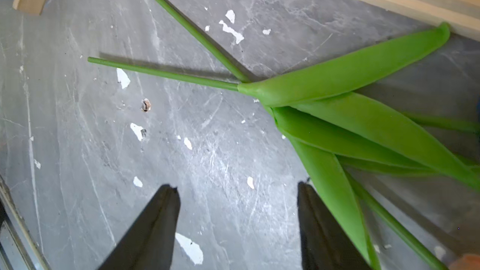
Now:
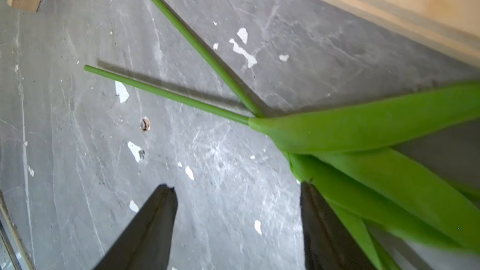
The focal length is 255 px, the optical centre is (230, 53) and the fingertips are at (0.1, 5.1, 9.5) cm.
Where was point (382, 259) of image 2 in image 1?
[357, 192]
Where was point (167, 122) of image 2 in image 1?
[166, 100]
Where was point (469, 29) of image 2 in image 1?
out of view
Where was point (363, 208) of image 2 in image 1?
[335, 146]
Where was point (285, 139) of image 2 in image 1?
[268, 97]
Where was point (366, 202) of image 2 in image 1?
[337, 140]
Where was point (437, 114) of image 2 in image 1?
[389, 58]
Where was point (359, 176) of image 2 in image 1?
[330, 117]
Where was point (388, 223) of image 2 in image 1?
[357, 155]
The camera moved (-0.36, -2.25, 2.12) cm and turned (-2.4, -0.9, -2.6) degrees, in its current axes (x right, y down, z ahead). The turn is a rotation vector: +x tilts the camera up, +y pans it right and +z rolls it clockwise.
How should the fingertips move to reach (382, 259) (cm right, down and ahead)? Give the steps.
In image 1: (357, 192)
Lens distortion: small
With the camera's turn undone = (357, 192) rotated by (2.4, 0.9, 2.6) degrees = (353, 185)
Disparity in y = 185 - 259 = -74 px
Pixels from centre = 185 - 53 = 132 px
Depth = (focal length · move down - pixels from centre · move ahead) / disparity = (255 · (-2.25) - 132 · 2.12) / (-74) = (-573.75 - 279.84) / (-74) = -853.59 / (-74) = 11.5 cm
Right of the camera ≈ 6.9 cm
Down from the camera ≈ 8.7 cm
Offset = (right, down, depth) - fingertips = (6.9, 8.7, 11.5) - (0.1, 5.1, 9.5) = (6.8, 3.6, 2.0) cm
Between the fingers? no
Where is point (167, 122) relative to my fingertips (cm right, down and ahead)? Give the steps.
In image 1: (166, 100)
Lens distortion: small
With the camera's turn undone = (166, 100) rotated by (2.4, 0.9, 2.6) degrees = (169, 86)
Disparity in y = 86 - 122 = -36 px
Pixels from centre = 86 - 53 = 33 px
Depth = (focal length · move down - pixels from centre · move ahead) / disparity = (255 · (-2.25) - 33 · 2.12) / (-36) = (-573.75 - 69.96) / (-36) = -643.71 / (-36) = 17.9 cm
Right of the camera ≈ -4.4 cm
Down from the camera ≈ 4.5 cm
Offset = (right, down, depth) - fingertips = (-4.4, 4.5, 17.9) - (0.1, 5.1, 9.5) = (-4.5, -0.6, 8.4) cm
Between the fingers? no
